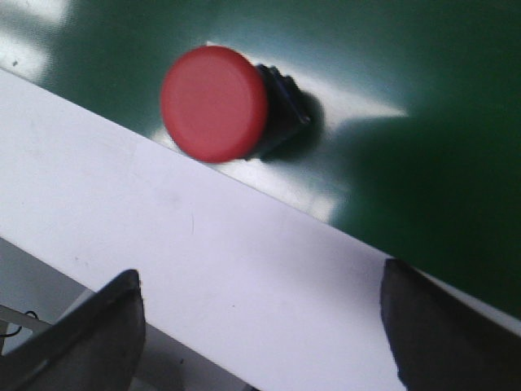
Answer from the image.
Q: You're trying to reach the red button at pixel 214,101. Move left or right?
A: Left.
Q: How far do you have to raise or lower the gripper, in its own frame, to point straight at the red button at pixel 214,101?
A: Up by 2.0 in.
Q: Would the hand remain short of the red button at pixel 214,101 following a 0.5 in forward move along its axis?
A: Yes.
